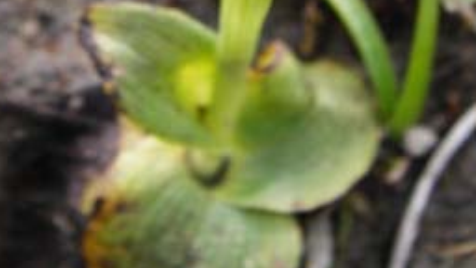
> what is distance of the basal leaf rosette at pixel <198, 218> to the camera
16.7 cm
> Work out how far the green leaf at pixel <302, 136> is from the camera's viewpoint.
17.3 cm
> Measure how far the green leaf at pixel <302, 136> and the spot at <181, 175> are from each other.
1.6 cm
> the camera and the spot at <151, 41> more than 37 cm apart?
no
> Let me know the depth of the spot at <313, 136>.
17.3 cm
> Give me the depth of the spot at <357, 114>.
17.3 cm
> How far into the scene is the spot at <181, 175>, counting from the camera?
16.8 cm
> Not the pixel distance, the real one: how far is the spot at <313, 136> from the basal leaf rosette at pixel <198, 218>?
1.7 cm
